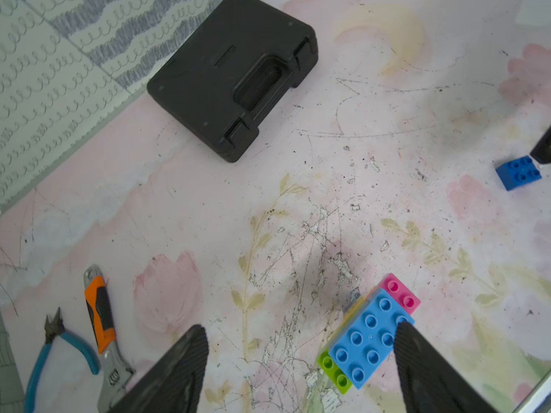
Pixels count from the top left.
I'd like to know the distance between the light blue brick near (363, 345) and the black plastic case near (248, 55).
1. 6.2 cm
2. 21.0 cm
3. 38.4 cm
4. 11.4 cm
3
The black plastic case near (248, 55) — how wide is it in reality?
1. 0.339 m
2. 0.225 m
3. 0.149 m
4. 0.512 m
2
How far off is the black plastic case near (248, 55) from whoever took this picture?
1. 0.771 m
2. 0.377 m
2
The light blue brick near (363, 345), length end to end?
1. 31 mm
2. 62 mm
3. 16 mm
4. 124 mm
2
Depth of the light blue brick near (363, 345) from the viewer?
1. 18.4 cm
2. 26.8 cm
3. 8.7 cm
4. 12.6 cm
1
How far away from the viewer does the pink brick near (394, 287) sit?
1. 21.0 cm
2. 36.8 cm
1
